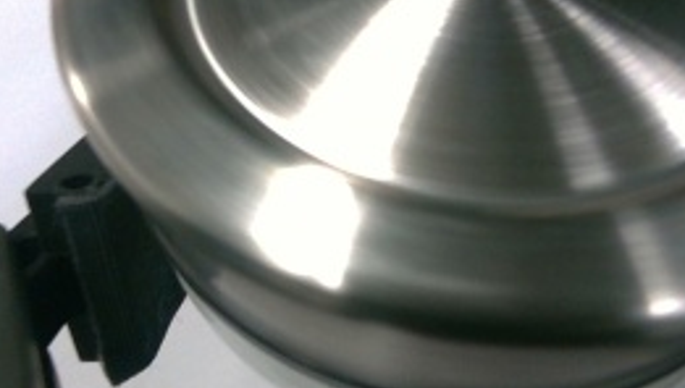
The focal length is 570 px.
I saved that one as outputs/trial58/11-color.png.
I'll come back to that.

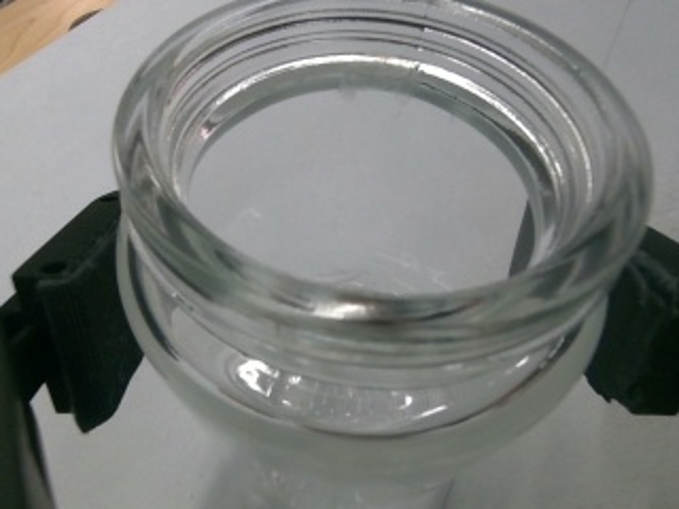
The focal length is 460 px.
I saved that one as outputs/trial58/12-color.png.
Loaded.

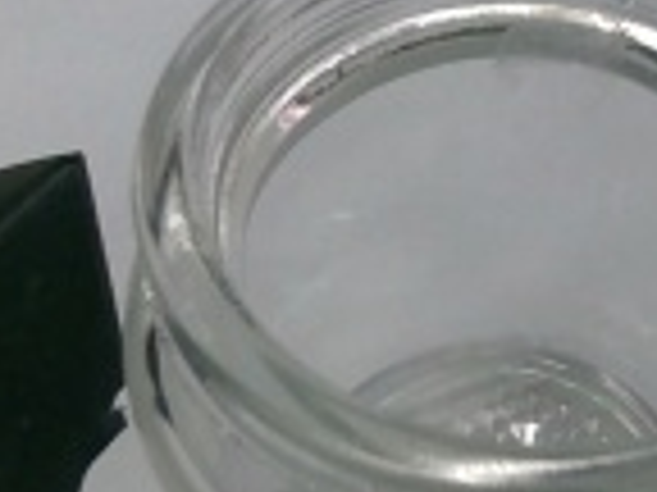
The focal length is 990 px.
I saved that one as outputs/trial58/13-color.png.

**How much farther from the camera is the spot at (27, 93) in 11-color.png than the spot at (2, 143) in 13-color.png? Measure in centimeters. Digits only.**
5.3

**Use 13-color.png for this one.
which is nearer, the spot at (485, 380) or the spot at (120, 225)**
spot at (485, 380)

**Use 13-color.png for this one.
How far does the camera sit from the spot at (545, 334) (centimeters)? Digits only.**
17.4

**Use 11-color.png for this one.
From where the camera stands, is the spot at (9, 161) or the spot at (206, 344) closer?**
spot at (206, 344)

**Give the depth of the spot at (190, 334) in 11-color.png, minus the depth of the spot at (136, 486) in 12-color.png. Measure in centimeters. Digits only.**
7.7

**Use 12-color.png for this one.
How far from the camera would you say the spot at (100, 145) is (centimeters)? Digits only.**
22.3

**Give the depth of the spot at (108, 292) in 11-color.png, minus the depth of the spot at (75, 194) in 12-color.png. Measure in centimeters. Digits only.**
-12.4

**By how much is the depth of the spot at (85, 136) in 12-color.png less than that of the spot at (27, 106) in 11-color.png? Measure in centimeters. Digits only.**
4.6

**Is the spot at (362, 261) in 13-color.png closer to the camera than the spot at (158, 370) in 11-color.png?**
Yes.

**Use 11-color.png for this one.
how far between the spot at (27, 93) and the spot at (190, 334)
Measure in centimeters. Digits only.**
14.3

